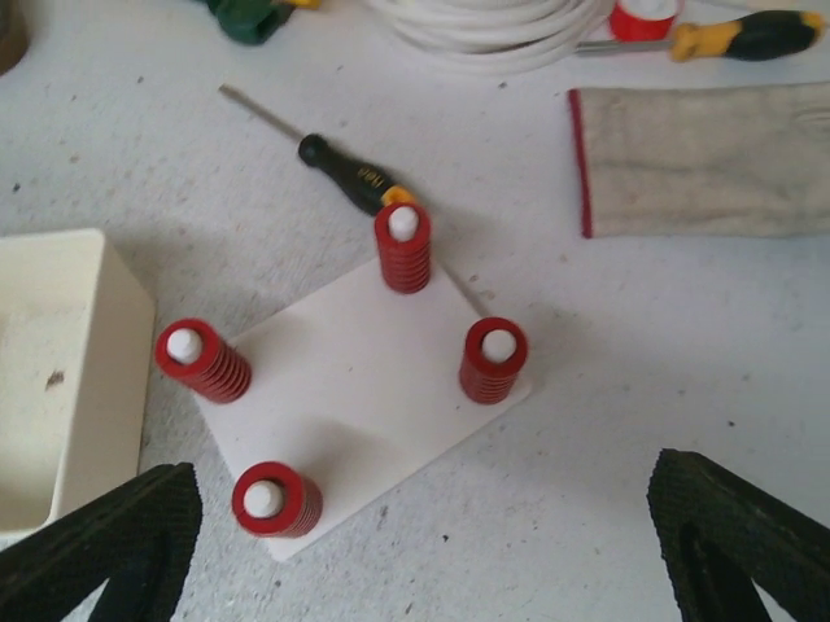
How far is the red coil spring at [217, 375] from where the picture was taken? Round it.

Approx. 24 cm.

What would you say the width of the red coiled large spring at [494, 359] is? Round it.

Approx. 3 cm.

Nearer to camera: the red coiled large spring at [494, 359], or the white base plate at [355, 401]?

The red coiled large spring.

